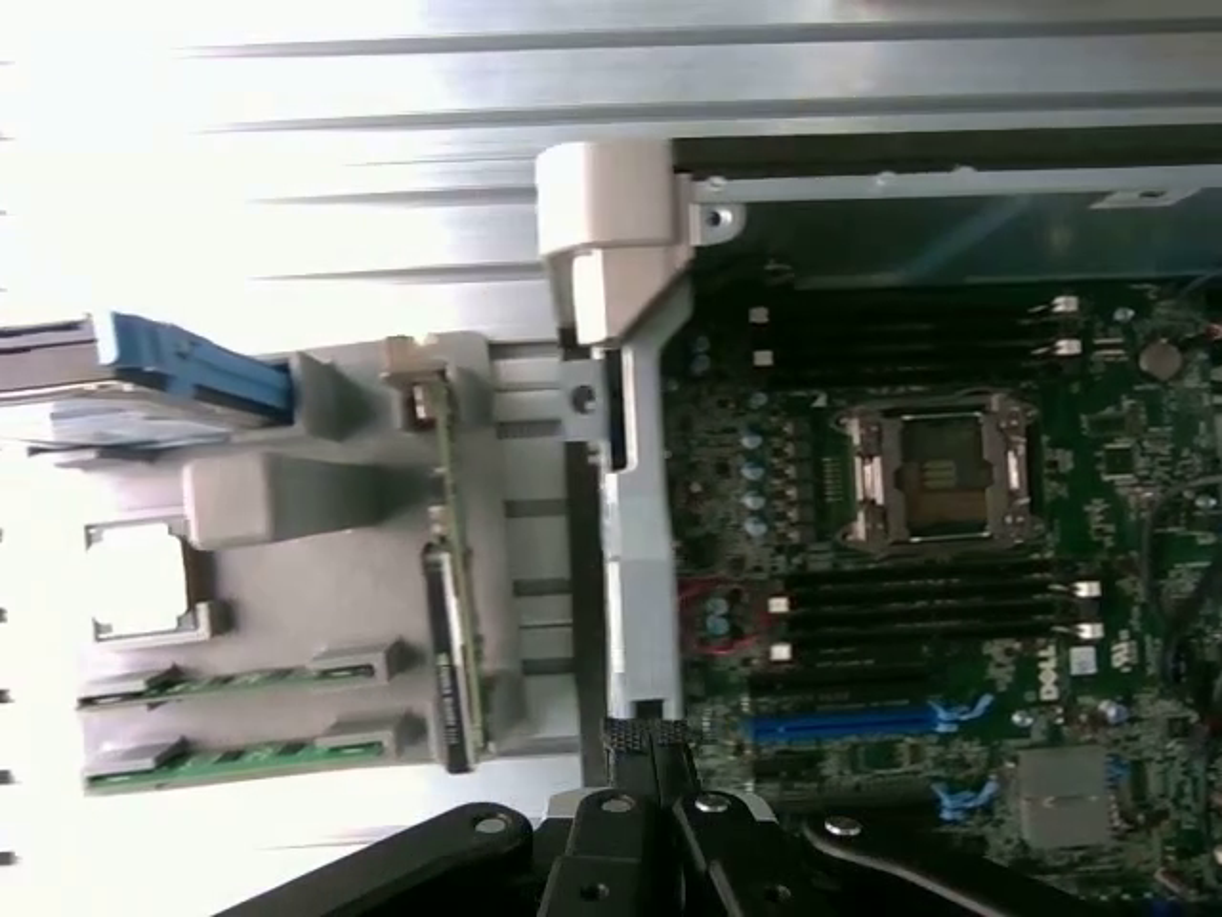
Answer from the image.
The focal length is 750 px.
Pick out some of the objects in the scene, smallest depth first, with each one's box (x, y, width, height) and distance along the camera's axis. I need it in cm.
1. gray parts tray: [55, 334, 470, 426]; 28.8 cm
2. green expansion card: [86, 741, 300, 52]; 34.9 cm
3. green expansion card: [78, 665, 298, 46]; 35.5 cm
4. green computer motherboard: [664, 283, 558, 617]; 36.2 cm

